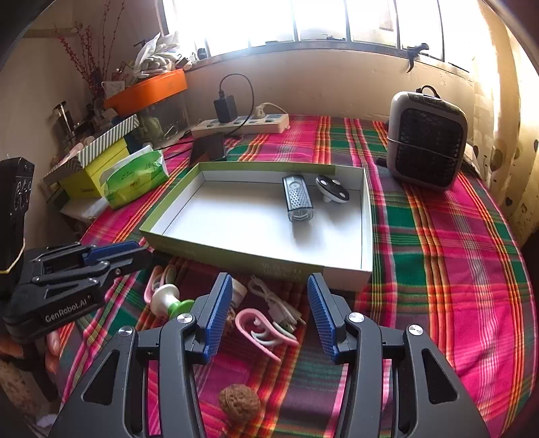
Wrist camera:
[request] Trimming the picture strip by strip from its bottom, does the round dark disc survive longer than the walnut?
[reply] yes
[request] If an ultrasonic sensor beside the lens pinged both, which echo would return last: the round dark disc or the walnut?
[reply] the round dark disc
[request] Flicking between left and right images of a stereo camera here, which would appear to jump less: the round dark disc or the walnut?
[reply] the round dark disc
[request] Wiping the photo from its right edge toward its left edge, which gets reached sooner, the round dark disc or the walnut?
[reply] the round dark disc
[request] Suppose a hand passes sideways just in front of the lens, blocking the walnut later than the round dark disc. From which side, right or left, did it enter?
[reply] right
